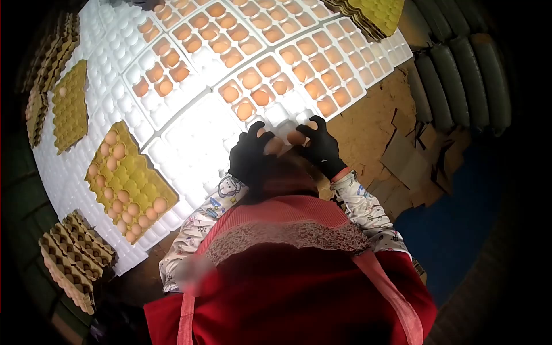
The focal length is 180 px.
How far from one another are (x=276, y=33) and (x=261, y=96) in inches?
8.13

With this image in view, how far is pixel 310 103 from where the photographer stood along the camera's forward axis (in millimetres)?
429

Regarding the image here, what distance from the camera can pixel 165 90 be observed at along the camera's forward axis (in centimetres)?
38.9

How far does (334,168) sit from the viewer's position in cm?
36.8

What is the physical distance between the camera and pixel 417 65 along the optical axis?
3.421 feet

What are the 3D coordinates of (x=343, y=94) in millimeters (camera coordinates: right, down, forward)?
(225, -224, 479)

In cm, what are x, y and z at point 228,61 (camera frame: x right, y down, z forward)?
(-11.3, -28.3, 40.2)

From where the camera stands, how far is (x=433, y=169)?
1349mm

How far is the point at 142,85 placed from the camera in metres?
0.367

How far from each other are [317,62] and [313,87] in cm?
8.6

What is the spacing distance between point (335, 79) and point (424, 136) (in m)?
1.570

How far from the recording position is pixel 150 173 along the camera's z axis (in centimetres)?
39.9

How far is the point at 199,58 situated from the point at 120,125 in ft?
0.957

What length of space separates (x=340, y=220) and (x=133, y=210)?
1.779 ft

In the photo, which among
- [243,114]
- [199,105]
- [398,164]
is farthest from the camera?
[398,164]

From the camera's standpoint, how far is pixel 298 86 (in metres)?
0.420

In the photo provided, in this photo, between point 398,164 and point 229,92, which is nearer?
point 229,92

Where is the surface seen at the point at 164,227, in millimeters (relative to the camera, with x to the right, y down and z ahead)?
(-342, 196, 475)

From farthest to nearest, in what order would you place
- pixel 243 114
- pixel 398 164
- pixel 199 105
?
pixel 398 164 > pixel 243 114 > pixel 199 105

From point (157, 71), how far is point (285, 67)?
0.368 metres

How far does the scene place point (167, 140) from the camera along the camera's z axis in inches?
16.19

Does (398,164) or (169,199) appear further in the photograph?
(398,164)
